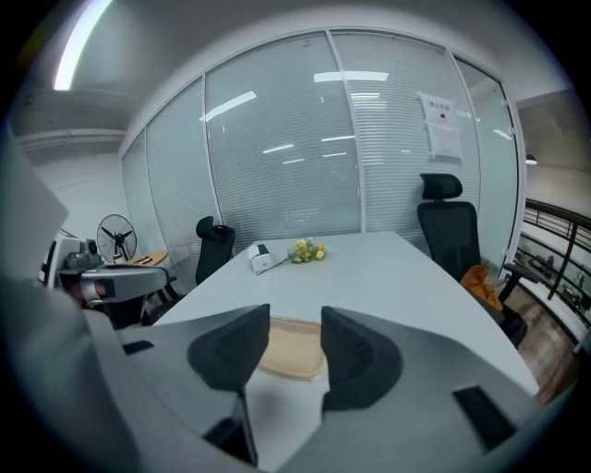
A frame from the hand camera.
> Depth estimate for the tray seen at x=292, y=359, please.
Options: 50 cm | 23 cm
23 cm
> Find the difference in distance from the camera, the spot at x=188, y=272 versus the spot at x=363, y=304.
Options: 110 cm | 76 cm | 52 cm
110 cm
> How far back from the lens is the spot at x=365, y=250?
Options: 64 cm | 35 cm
64 cm
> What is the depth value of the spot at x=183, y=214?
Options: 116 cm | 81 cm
116 cm
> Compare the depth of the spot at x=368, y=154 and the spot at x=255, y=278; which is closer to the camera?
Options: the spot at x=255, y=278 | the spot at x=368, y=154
the spot at x=255, y=278
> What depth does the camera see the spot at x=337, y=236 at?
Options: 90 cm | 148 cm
90 cm
